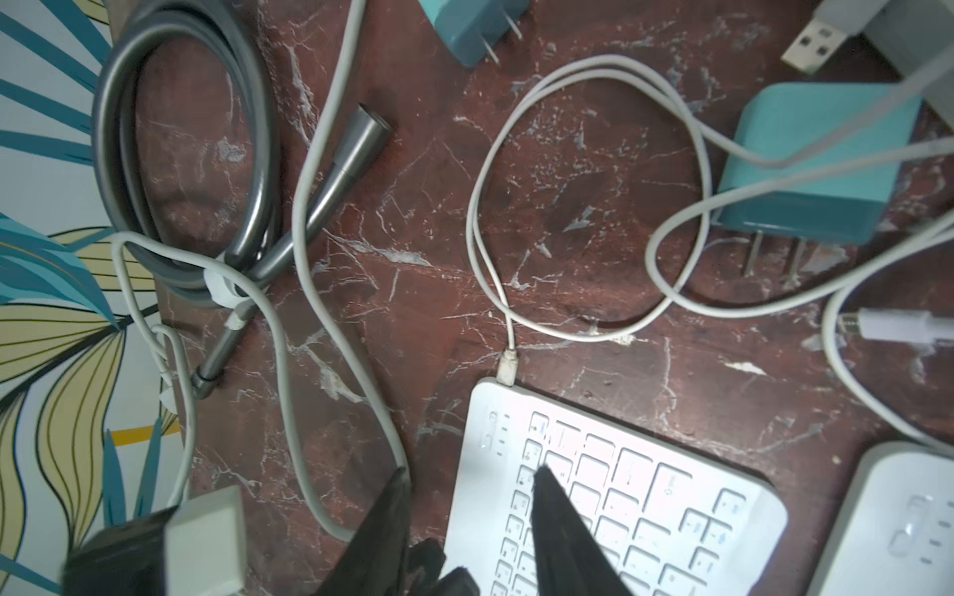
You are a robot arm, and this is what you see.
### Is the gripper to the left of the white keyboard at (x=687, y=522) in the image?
Yes.

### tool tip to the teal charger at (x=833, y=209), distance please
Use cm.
14.1 cm from the fingertips.

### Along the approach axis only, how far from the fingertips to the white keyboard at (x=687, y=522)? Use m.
Still 0.037 m.

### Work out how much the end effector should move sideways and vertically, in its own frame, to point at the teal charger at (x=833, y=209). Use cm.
The gripper should go 11.8 cm right and 6.2 cm up.

